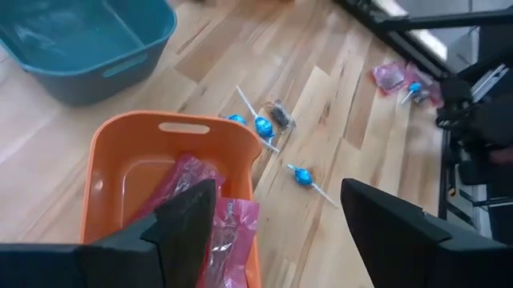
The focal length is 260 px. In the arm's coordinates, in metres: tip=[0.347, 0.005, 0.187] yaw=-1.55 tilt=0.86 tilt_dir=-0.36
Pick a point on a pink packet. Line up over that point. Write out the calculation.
Pink packet: pixel (236, 216)
Where the gripper would land: (194, 236)
Gap right in the picture ≈ 0.033 m
Gap up in the picture ≈ 0.017 m
Picture right, in the arm's axes = (cos(yaw), sin(yaw)) = (cos(-1.55), sin(-1.55)) = (0.021, -1.000)
Picture up, in the arm's axes = (-sin(yaw), cos(yaw)) = (1.000, 0.021)
Move = gap right × picture right + gap up × picture up = 0.033 × (0.021, -1.000) + 0.017 × (1.000, 0.021) = (0.018, -0.033) m
Goal = tip + move = (0.347, 0.005) + (0.018, -0.033) = (0.365, -0.028) m
Length of the move = √(0.018² + (-0.033)²) = 0.038 m
Lined up before moving (within 0.02 m)? 0.038 ≥ 0.02, so no
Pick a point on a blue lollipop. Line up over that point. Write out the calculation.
Blue lollipop: pixel (303, 178)
Where the gripper would land: (194, 236)
Gap right in the picture ≈ 0.132 m
Gap up in the picture ≈ 0.075 m
Picture right, in the arm's axes = (cos(yaw), sin(yaw)) = (cos(-1.55), sin(-1.55)) = (0.021, -1.000)
Picture up, in the arm's axes = (-sin(yaw), cos(yaw)) = (1.000, 0.021)
Move = gap right × picture right + gap up × picture up = 0.132 × (0.021, -1.000) + 0.075 × (1.000, 0.021) = (0.078, -0.130) m
Goal = tip + move = (0.347, 0.005) + (0.078, -0.130) = (0.425, -0.125) m
Length of the move = √(0.078² + (-0.130)²) = 0.152 m
Lined up before moving (within 0.02 m)? 0.152 ≥ 0.02, so no
